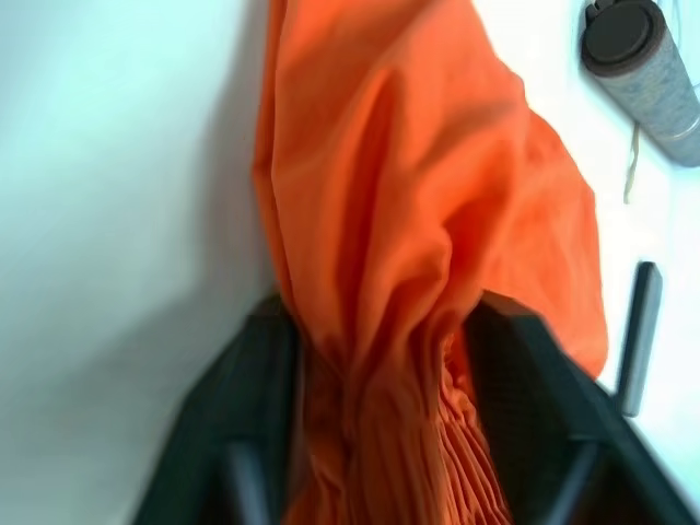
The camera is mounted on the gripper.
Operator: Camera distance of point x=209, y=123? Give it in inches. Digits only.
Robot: 3.4
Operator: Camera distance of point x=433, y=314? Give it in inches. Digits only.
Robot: 3.1
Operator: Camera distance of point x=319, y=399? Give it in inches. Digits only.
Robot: 3.2
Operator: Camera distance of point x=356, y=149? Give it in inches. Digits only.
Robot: 3.2
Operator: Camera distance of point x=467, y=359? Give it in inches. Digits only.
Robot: 3.4
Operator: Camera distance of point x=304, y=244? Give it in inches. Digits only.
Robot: 3.1
